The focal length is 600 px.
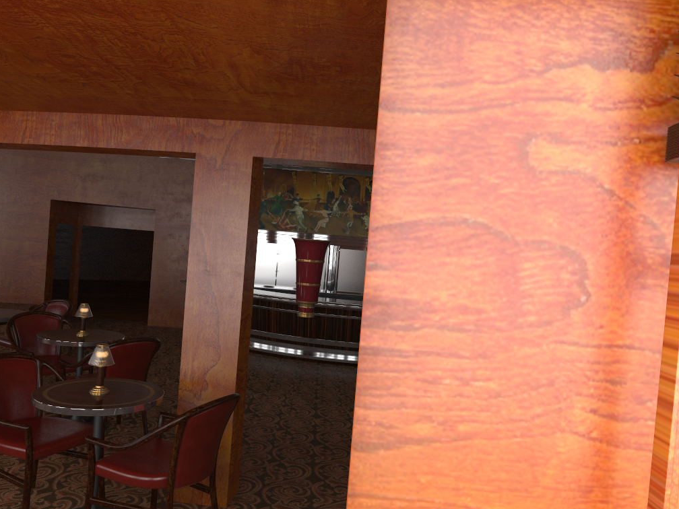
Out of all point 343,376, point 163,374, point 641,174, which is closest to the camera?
point 641,174

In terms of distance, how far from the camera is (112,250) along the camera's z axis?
23.8 m

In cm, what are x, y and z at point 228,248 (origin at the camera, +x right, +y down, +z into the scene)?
(-64, -3, 346)

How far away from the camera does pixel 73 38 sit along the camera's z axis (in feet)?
7.17

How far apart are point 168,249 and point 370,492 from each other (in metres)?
12.2

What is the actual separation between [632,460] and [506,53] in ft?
2.18

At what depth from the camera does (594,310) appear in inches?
36.6

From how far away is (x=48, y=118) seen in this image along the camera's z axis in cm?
365

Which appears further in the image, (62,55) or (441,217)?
(62,55)

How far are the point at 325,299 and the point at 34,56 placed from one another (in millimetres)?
8162

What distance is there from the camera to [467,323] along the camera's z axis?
0.93 m

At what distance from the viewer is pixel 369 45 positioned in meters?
2.00

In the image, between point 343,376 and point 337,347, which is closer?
point 343,376

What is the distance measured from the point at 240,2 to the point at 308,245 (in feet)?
13.0

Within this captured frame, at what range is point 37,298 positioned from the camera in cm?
1161

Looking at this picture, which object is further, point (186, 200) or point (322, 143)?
point (186, 200)

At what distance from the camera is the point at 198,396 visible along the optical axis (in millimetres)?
3485

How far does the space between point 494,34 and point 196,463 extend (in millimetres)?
2494

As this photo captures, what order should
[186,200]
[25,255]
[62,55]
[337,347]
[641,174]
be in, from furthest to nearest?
[186,200] > [25,255] > [337,347] > [62,55] > [641,174]

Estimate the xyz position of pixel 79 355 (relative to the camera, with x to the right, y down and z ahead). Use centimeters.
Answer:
(-204, 80, 468)

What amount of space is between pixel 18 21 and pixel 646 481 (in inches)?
88.5

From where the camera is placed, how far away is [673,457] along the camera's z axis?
0.81 meters

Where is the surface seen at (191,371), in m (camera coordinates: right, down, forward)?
(-0.87, 0.68, 3.49)
